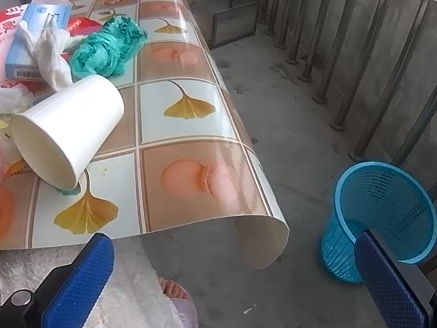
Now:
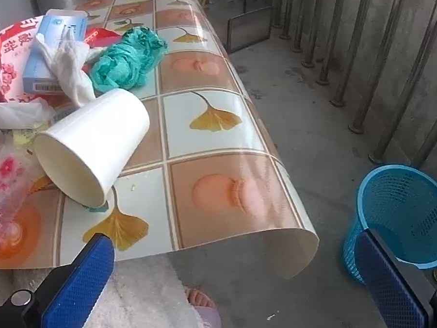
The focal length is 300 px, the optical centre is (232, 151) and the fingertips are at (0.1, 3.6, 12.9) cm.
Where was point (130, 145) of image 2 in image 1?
[104, 130]
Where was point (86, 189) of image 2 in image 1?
[59, 172]
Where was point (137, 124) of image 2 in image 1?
[111, 110]
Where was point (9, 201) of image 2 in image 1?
out of view
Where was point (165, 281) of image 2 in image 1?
[137, 269]
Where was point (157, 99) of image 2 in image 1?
[134, 87]
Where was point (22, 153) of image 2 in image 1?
[0, 137]
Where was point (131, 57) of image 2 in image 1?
[110, 45]
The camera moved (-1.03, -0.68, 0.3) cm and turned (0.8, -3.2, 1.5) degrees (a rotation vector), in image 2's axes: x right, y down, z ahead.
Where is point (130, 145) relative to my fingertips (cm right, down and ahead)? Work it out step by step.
Same point in image 1: (104, 130)
Lens distortion: small
Corrected for the turn = (104, 130) rotated by (-0.8, 3.2, -1.5) degrees = (123, 138)
Parallax in x = 123 - 130 = -7 px, too small to triangulate
Estimated depth: about 23.5 cm
Right of the camera: about -8.4 cm
Down from the camera: about -0.5 cm
From the fingertips = (right, down, depth) - fingertips = (-8.4, -0.5, 23.5) - (0.1, 3.6, 12.9) = (-8.5, -4.1, 10.6) cm
If I closed now, would that point be between the fingertips? no
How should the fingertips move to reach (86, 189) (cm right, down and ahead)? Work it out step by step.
Same point in image 1: (59, 172)
Lens distortion: too large to triangulate
Estimated depth: about 20.6 cm
Right of the camera: about -11.1 cm
Down from the camera: about 2.9 cm
From the fingertips = (right, down, depth) - fingertips = (-11.1, 2.9, 20.6) - (0.1, 3.6, 12.9) = (-11.2, -0.7, 7.7) cm
If I closed now, would that point be between the fingertips? no
